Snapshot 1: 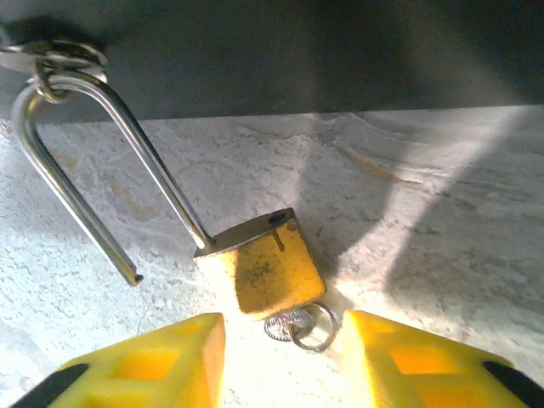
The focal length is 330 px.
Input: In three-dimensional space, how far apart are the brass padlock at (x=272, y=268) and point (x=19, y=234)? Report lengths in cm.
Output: 15 cm
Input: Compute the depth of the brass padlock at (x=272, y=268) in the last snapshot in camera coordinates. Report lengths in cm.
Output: 9 cm
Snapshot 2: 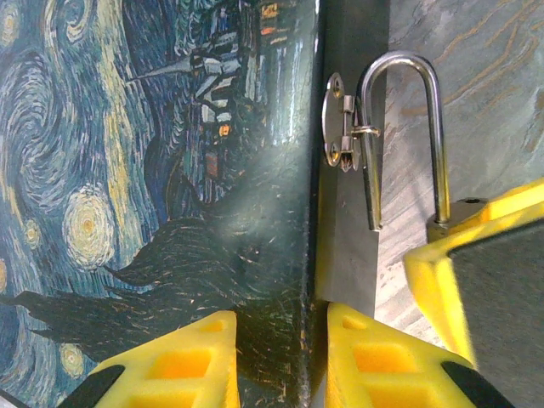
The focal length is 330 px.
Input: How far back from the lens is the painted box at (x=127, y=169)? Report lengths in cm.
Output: 11 cm
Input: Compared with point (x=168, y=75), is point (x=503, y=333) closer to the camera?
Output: yes
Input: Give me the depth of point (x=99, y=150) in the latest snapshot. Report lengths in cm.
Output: 12 cm
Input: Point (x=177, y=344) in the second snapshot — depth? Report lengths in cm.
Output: 7 cm
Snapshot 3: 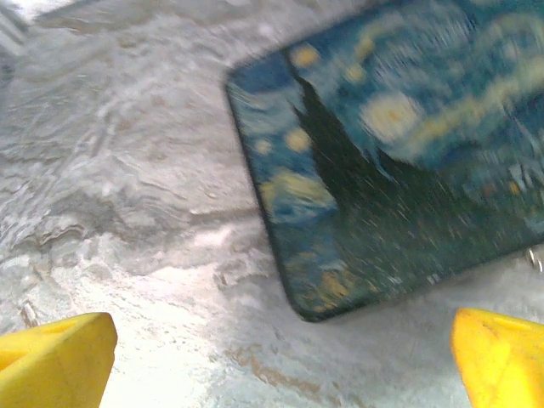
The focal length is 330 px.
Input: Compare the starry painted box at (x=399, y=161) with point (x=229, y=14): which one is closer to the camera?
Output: the starry painted box at (x=399, y=161)
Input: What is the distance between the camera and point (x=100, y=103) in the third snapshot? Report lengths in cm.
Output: 39 cm
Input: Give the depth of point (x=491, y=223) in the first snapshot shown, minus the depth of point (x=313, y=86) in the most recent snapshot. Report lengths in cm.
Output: -12 cm
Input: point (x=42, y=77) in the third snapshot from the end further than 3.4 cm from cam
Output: yes
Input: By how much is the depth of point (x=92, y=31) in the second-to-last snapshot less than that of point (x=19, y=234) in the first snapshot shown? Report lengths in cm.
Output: 5 cm
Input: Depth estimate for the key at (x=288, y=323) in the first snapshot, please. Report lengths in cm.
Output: 11 cm
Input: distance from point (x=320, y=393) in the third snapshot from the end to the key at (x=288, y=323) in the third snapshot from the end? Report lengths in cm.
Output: 2 cm
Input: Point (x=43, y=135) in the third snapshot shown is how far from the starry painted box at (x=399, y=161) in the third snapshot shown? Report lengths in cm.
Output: 41 cm
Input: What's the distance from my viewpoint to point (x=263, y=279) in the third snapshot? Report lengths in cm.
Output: 26 cm
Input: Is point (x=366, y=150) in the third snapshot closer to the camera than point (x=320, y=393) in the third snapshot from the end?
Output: no
